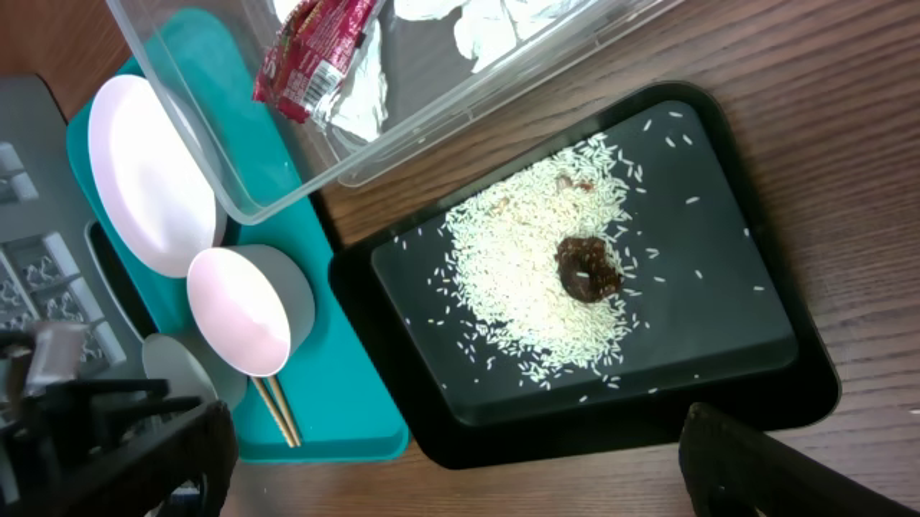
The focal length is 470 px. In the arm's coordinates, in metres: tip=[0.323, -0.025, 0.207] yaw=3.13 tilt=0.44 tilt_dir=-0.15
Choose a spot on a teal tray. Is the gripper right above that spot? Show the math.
Teal tray: at (350, 421)
Going straight down, the gripper lands at: (610, 198)
Error right in the image ≈ -0.215 m
Error up in the image ≈ -0.247 m
Image right, in the arm's axes = (cos(yaw), sin(yaw)) = (cos(3.13), sin(3.13)) = (-1.000, 0.012)
Image up, in the arm's axes = (-sin(yaw), cos(yaw)) = (-0.012, -1.000)
Move = error right * image right + error up * image up = -0.215 * (-1.000, 0.012) + (-0.247) * (-0.012, -1.000) = (0.218, 0.244) m
New position = tip + move = (0.323, -0.025) + (0.218, 0.244) = (0.541, 0.219) m
Distance to move = sqrt(0.218^2 + 0.244^2) = 0.327 m
Lined up (within 0.02 m)? 0.327 >= 0.02, so no
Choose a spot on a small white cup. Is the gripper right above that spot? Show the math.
Small white cup: at (250, 295)
Going straight down, the gripper lands at: (610, 198)
Error right in the image ≈ -0.294 m
Error up in the image ≈ -0.116 m
Image right, in the arm's axes = (cos(yaw), sin(yaw)) = (cos(3.13), sin(3.13)) = (-1.000, 0.012)
Image up, in the arm's axes = (-sin(yaw), cos(yaw)) = (-0.012, -1.000)
Move = error right * image right + error up * image up = -0.294 * (-1.000, 0.012) + (-0.116) * (-0.012, -1.000) = (0.295, 0.112) m
New position = tip + move = (0.323, -0.025) + (0.295, 0.112) = (0.618, 0.087) m
Distance to move = sqrt(0.295^2 + 0.112^2) = 0.316 m
Lined up (within 0.02 m)? 0.316 >= 0.02, so no
